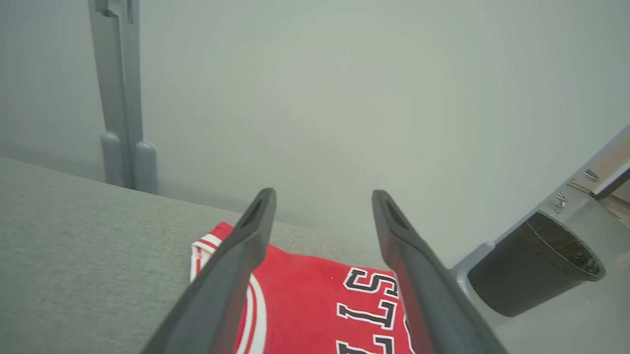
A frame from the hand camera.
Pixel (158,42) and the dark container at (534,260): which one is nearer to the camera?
Pixel (158,42).
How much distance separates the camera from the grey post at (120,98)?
45.4 centimetres.
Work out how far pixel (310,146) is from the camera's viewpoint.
52.6 centimetres.
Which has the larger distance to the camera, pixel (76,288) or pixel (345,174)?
Pixel (345,174).
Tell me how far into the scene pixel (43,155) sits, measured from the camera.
51.2 centimetres.
